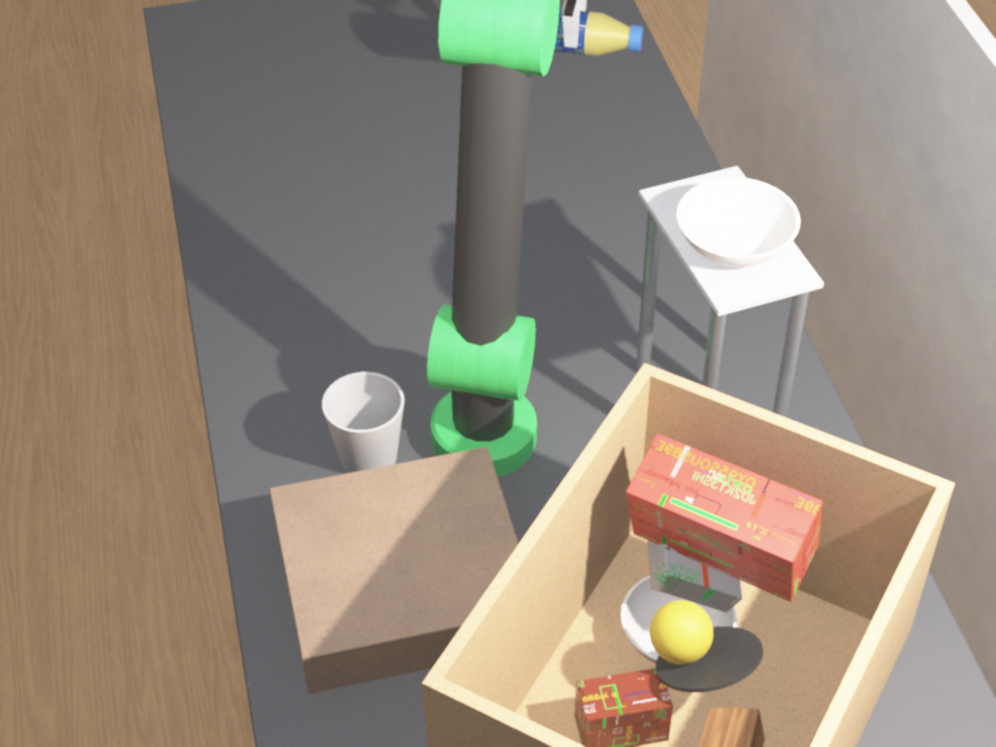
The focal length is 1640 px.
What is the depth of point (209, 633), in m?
2.508
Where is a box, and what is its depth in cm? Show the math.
Pixel: (622, 710)
Opposite edges: (575, 718), (671, 702)
Span in the image = sqrt((671 - 575)^2 + (718 - 702)^2) = 97 px
Physical span ≈ 8.9 cm
Depth = focal length * physical span / span in the image = 1640 * 8.9 / 97 = 150.5 cm
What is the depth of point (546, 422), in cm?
177.5
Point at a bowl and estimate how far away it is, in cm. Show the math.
Pixel: (737, 221)
Opposite edges: (678, 222), (799, 222)
Span in the image = 799 - 678 = 121 px
Physical span ≈ 11.5 cm
Depth = focal length * physical span / span in the image = 1640 * 11.5 / 121 = 155.9 cm
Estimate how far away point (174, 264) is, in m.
3.085
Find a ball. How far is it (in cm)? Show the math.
Pixel: (681, 632)
Opposite edges: (681, 600), (681, 663)
Span in the image = 663 - 600 = 63 px
Physical span ≈ 5.5 cm
Depth = focal length * physical span / span in the image = 1640 * 5.5 / 63 = 143.2 cm
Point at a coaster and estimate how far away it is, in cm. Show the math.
Pixel: (717, 662)
Opposite edges: (665, 685), (758, 638)
Span in the image = sqrt((758 - 665)^2 + (685 - 638)^2) = 104 px
Physical span ≈ 9.7 cm
Depth = focal length * physical span / span in the image = 1640 * 9.7 / 104 = 153.0 cm
